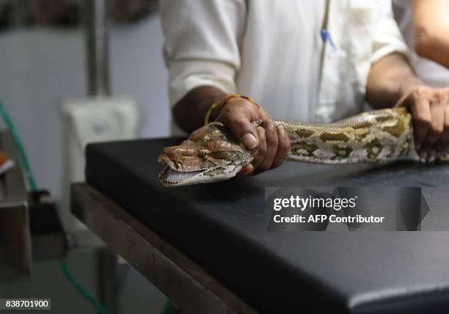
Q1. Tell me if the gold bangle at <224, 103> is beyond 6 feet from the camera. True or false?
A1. False.

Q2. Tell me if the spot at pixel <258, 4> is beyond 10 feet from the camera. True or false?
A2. False.

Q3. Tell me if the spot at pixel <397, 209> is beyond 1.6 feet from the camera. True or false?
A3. True.

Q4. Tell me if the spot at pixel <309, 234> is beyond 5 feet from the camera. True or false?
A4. False.

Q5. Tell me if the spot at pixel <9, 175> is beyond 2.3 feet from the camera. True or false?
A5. True.

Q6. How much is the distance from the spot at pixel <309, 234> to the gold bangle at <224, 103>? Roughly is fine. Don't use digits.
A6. One foot.

